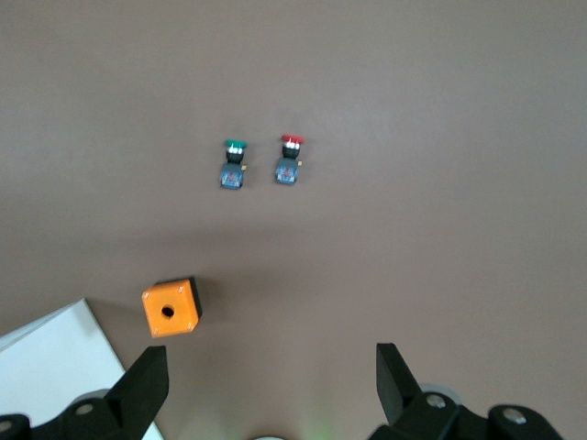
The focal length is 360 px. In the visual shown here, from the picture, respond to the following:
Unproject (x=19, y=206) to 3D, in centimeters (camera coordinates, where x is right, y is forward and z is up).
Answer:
(-49.2, 62.7, 2.6)

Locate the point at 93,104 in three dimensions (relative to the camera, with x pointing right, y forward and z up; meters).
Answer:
(-0.345, 0.599, 0.200)

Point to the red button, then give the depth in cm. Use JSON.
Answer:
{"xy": [293, 139], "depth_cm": 58.3}

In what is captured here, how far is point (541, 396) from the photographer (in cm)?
68.0

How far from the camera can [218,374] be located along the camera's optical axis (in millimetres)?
677

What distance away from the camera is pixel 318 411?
0.688 metres

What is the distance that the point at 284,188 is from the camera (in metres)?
0.621

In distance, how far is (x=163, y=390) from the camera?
148mm

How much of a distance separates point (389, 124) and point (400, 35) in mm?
143

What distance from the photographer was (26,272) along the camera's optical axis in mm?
645

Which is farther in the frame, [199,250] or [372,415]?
[372,415]

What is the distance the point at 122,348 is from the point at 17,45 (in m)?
0.556

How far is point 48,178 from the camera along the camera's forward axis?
0.619 meters

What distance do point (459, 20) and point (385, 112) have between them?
0.185 m

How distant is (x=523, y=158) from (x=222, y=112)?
0.524 meters

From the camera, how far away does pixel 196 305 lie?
0.630m

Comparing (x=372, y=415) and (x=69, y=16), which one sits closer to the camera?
(x=69, y=16)
